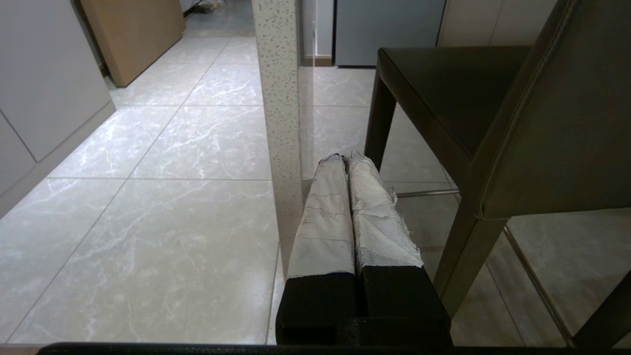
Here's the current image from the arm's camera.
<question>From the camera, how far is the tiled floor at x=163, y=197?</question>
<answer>The depth is 115 centimeters.</answer>
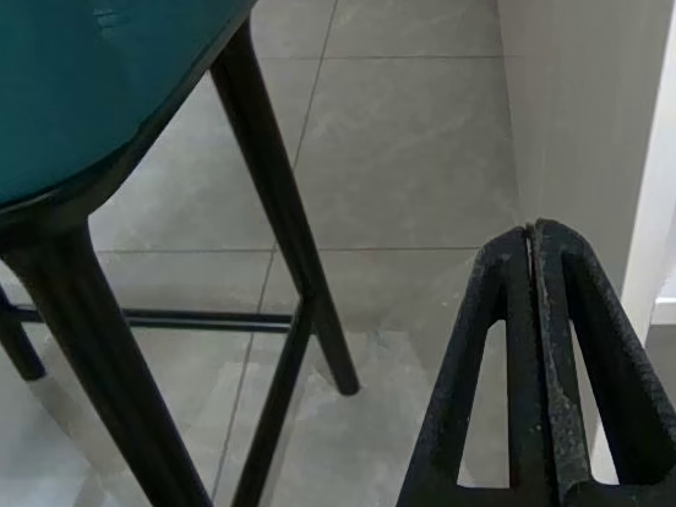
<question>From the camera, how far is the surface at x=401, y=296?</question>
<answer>The depth is 111 centimeters.</answer>
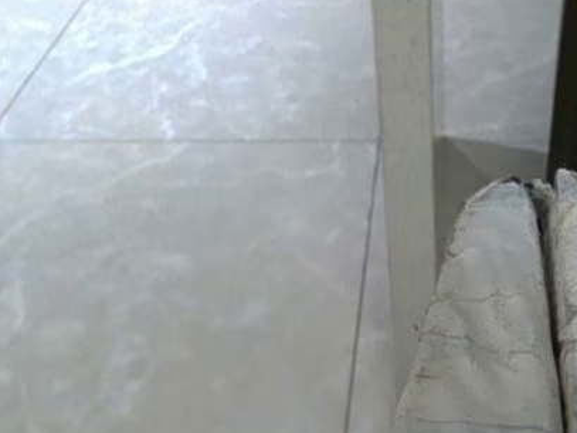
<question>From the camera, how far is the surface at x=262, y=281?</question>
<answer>The depth is 121 centimeters.</answer>
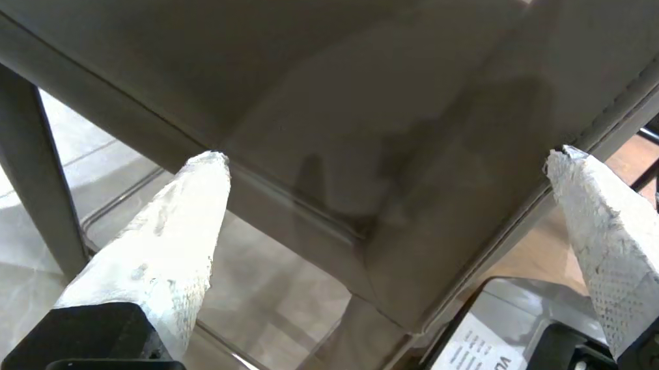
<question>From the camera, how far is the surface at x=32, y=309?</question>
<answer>The depth is 73 centimeters.</answer>
